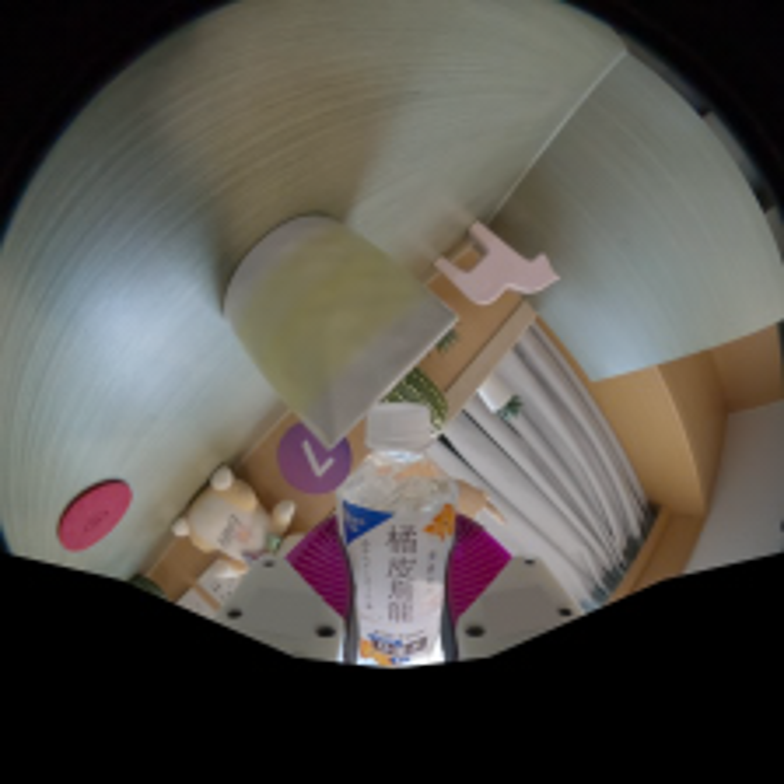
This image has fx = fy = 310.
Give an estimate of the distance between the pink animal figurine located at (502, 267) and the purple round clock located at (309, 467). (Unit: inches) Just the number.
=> 16.9
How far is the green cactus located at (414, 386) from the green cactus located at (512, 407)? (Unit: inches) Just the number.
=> 9.6
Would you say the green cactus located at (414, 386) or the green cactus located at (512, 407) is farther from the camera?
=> green cactus located at (512, 407)
